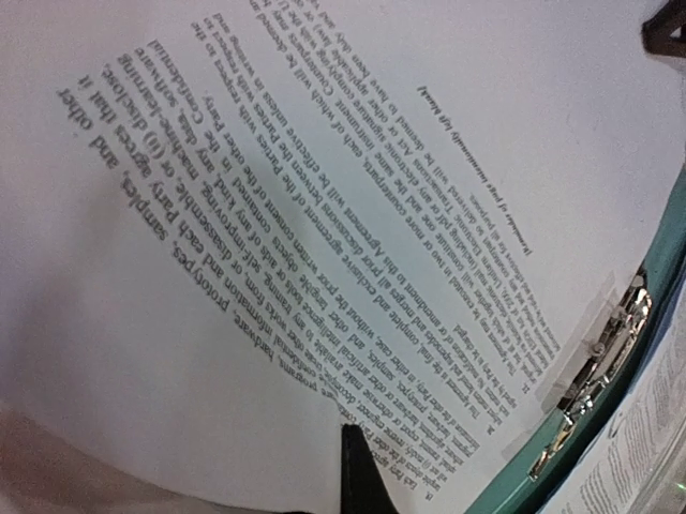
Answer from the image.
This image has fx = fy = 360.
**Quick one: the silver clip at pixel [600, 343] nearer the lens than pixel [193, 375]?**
no

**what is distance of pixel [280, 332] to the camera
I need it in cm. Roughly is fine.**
9cm from the camera.

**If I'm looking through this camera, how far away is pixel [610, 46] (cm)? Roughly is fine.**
Somewhere near 14cm.

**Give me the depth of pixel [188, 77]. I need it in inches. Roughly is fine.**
Roughly 3in from the viewpoint.

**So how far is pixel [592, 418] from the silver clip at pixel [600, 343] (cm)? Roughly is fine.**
Around 5cm.

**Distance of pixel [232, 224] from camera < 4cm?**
no

